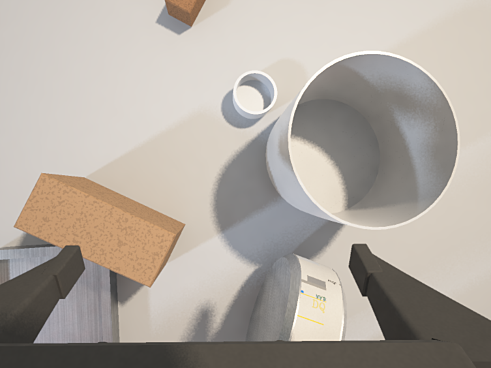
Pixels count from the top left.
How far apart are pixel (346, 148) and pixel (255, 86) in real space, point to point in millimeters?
86 millimeters.
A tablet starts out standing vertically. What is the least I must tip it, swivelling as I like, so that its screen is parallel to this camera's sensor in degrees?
85°.
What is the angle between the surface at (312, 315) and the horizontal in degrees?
25°.
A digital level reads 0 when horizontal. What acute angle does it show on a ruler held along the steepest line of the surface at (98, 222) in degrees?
0°.
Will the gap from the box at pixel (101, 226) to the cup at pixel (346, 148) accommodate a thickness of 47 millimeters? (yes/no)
Yes.
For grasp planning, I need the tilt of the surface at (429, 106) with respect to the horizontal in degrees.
90°.
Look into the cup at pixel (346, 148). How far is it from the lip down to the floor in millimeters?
81 millimeters.
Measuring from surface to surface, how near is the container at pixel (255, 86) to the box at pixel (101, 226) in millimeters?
93 millimeters.
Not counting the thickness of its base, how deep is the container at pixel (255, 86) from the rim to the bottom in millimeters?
14 millimeters.
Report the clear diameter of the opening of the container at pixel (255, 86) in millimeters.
28 millimeters.
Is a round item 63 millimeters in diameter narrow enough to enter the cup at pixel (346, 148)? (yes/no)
Yes.
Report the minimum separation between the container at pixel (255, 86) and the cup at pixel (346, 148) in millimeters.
9 millimeters.
